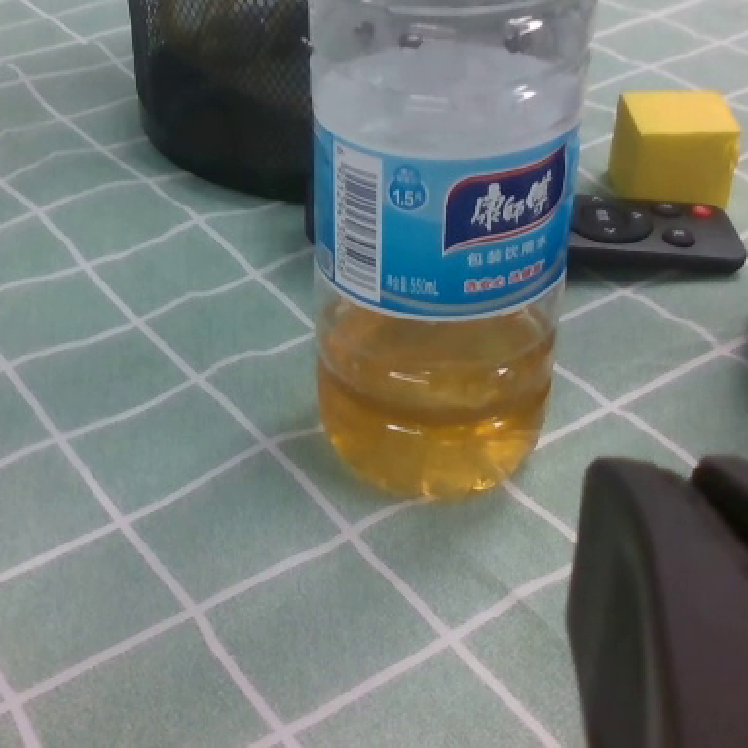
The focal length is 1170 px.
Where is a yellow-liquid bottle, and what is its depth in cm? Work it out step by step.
Pixel: (445, 106)
Endpoints: (314, 155), (577, 155)
Apparent span = 577 − 314 = 263 px
True span ≈ 6.0 cm
Depth = focal length × true span ÷ apparent span = 1170 × 6.0 ÷ 263 = 26.7 cm
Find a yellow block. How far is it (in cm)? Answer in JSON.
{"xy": [674, 145], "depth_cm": 41.3}
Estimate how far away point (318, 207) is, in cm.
29.1
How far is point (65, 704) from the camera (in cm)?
26.9
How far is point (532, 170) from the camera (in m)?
0.262
